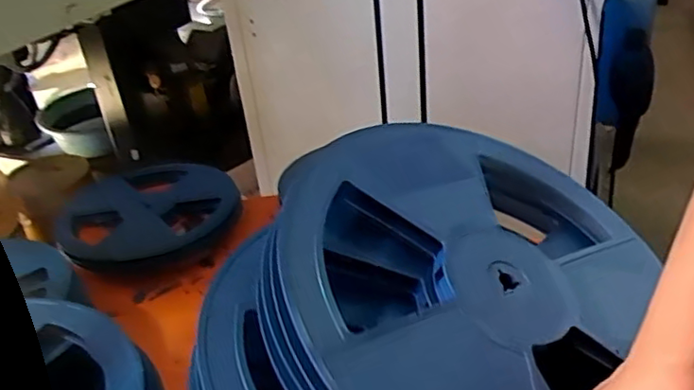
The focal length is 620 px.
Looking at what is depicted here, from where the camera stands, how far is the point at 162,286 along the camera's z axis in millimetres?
1006

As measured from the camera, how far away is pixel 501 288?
43.0 centimetres

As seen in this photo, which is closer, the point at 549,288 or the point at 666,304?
the point at 666,304

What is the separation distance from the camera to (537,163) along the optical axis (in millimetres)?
547

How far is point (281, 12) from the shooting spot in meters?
1.31

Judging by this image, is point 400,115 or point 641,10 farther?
point 400,115

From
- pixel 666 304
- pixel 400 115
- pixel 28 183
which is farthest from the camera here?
pixel 28 183

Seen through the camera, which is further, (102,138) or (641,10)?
(102,138)

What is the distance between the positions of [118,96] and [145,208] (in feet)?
2.88

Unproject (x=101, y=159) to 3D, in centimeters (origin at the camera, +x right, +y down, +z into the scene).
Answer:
(-78.1, -11.3, 198.2)

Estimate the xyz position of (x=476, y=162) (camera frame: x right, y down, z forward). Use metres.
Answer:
(0.111, -0.028, 0.537)

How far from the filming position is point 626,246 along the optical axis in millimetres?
506

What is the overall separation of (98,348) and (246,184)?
150.5cm

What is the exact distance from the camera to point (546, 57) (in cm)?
109.9

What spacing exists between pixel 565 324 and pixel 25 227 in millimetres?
1631

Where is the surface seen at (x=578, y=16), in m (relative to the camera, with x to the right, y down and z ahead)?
(0.394, -0.304, 1.061)

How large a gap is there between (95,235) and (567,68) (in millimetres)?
894

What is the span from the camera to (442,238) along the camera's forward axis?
1.463ft

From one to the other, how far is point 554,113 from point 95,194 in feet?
2.81

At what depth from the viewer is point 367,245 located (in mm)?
458

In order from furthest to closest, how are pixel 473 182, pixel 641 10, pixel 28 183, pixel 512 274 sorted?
pixel 28 183, pixel 641 10, pixel 473 182, pixel 512 274

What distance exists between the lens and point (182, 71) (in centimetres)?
178.2

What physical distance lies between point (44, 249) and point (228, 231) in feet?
0.94
